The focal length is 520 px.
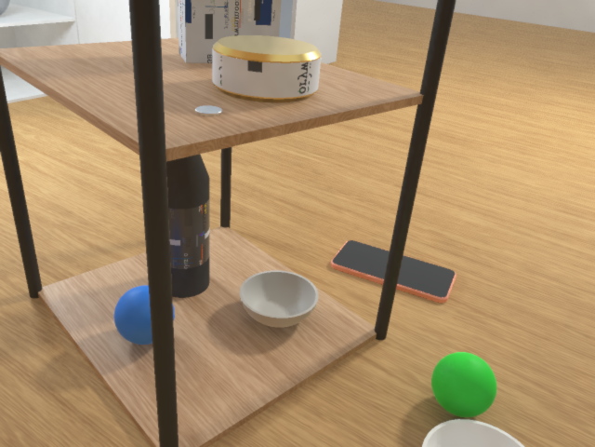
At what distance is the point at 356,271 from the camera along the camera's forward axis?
680 millimetres

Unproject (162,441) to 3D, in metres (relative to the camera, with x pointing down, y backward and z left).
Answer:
(0.164, -0.393, 0.102)

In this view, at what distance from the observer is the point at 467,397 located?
0.460 m

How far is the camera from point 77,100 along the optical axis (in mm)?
360

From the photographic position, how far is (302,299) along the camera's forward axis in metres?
0.600

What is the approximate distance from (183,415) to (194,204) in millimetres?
211

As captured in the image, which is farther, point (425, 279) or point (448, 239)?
point (448, 239)

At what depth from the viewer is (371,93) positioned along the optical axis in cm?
44.0

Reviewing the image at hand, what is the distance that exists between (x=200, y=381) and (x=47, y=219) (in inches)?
15.73

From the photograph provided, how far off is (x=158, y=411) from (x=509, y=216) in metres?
0.692

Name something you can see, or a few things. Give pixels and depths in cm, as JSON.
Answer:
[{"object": "bowl", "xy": [278, 298], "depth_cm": 60.9}, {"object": "coin", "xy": [208, 111], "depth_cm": 35.4}, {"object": "phone", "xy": [411, 275], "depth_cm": 68.2}, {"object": "can", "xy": [266, 68], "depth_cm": 37.5}]

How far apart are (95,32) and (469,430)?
117.1 cm

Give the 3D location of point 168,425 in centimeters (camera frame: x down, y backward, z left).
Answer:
(14.8, -38.3, 9.4)

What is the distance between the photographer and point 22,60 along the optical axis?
1.451ft

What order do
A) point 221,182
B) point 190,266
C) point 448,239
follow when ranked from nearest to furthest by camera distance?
point 190,266, point 221,182, point 448,239

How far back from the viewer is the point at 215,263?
2.203 ft

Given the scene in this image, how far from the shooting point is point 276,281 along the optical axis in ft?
2.014

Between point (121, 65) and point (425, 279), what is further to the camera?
point (425, 279)
